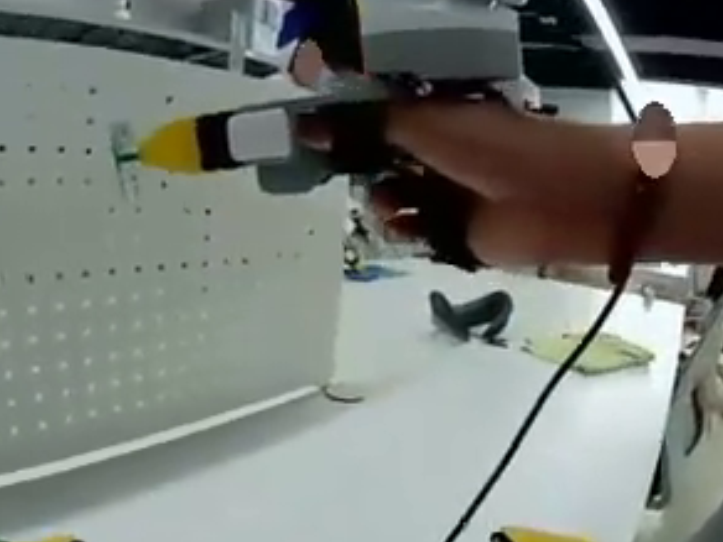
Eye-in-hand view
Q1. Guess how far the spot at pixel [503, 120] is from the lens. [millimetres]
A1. The depth is 186mm.

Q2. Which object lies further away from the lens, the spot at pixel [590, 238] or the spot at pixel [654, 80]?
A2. That's the spot at pixel [654, 80].

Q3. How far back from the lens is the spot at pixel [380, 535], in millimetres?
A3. The spot at pixel [380, 535] sits about 371mm away.

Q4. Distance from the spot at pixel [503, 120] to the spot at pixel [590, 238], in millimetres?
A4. About 54mm.

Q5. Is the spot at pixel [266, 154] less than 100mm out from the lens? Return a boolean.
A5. False

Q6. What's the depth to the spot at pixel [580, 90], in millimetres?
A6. I'd estimate 5501mm.

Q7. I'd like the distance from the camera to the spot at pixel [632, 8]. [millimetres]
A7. 3810mm.

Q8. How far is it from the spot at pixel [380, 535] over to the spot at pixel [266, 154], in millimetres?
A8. Looks like 305mm.

